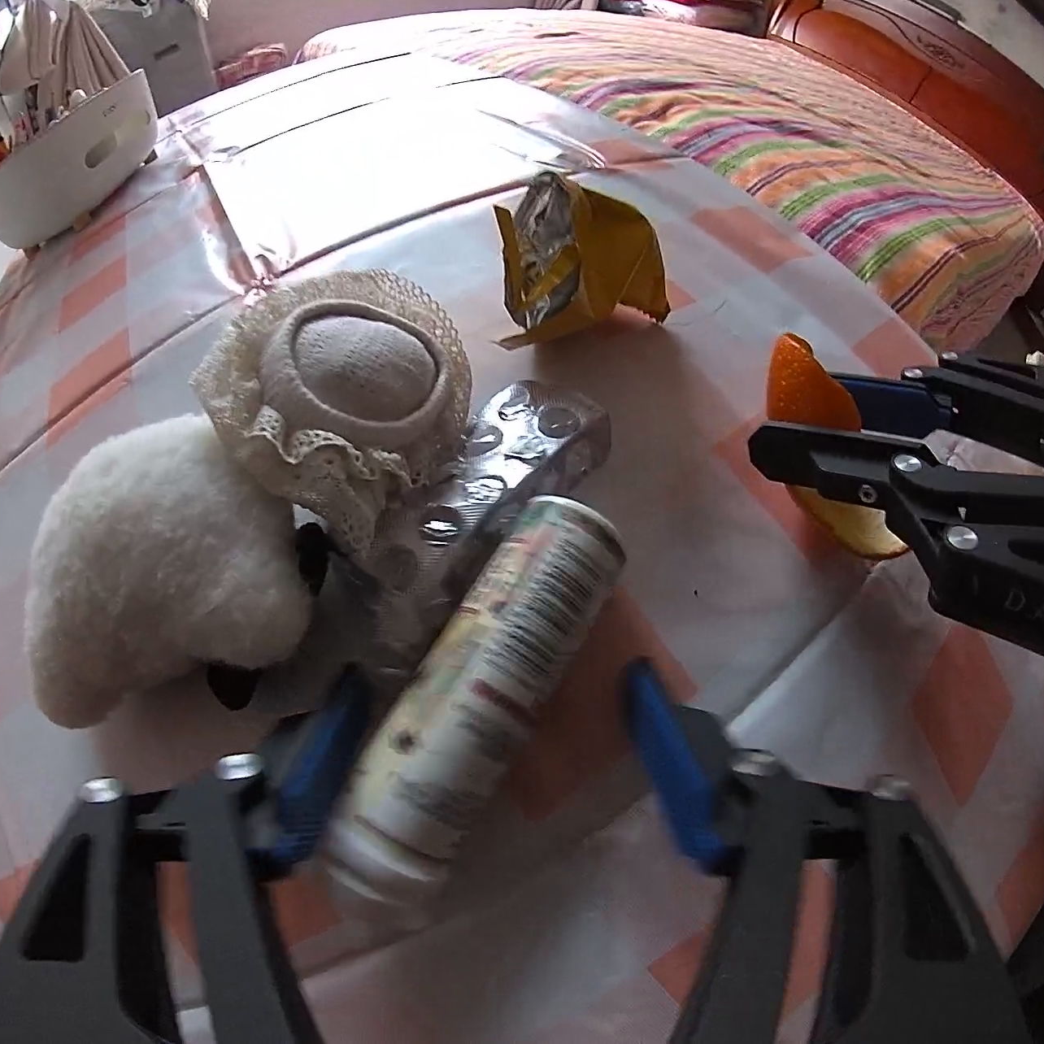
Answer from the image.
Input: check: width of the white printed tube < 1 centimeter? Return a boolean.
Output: False
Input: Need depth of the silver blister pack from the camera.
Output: 13.2 centimeters.
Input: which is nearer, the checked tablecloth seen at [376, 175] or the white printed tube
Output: The white printed tube.
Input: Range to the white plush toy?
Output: 9.0 centimeters.
